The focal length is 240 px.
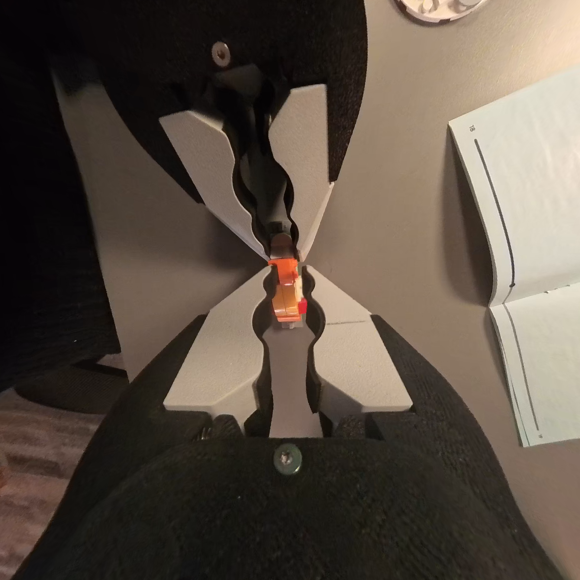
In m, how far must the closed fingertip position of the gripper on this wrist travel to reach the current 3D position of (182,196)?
0.099

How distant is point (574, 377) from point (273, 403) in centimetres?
22.5

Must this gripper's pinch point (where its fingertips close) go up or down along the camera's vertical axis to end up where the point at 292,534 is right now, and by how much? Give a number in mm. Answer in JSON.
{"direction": "down", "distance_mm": 54}

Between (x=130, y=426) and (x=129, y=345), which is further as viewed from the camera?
(x=129, y=345)

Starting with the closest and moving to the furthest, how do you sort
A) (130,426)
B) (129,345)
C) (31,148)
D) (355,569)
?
(355,569) < (130,426) < (31,148) < (129,345)

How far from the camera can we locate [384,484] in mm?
46

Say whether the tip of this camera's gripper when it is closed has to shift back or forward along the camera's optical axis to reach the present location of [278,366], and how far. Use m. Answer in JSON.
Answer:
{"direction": "forward", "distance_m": 0.055}

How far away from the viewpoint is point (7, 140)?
0.486ft

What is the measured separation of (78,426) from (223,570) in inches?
76.74

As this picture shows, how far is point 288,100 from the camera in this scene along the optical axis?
0.296ft

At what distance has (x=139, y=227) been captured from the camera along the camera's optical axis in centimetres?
19.1

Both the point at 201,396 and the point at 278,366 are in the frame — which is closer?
the point at 201,396

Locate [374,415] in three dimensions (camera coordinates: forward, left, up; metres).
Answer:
(0.062, -0.022, -0.032)

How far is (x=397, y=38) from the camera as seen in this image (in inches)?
5.33

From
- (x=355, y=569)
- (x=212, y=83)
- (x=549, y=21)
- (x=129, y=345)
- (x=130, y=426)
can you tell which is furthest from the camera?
(x=129, y=345)

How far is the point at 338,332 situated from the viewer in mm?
87

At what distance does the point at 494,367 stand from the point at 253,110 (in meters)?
0.247

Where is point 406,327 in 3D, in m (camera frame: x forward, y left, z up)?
(0.182, -0.087, -0.028)

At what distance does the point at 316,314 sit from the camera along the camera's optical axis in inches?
3.98

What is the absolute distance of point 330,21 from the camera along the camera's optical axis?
0.074 metres

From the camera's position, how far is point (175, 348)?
0.266ft

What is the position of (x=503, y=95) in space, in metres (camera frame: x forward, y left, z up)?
(0.135, -0.119, 0.109)

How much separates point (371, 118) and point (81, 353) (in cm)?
31.1

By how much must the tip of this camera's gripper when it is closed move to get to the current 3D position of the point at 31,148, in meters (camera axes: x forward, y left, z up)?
(0.007, 0.170, 0.080)

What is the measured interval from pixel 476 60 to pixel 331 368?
184mm

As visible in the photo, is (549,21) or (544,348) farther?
(544,348)
